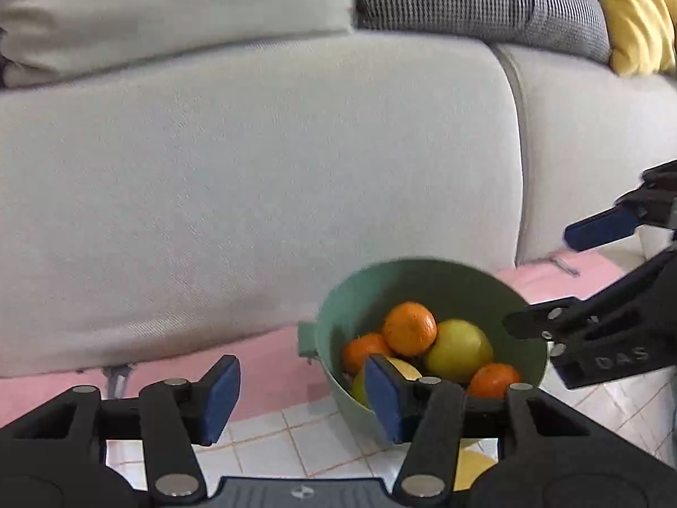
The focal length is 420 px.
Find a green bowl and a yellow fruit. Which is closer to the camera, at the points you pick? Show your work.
Green bowl: at (356, 305), depth: about 39.6 cm
Yellow fruit: at (409, 326), depth: about 34.6 cm
Compare the depths: 34.6 < 39.6
Closer: yellow fruit
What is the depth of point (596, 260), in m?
0.51
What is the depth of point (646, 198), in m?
0.17
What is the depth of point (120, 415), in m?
0.09
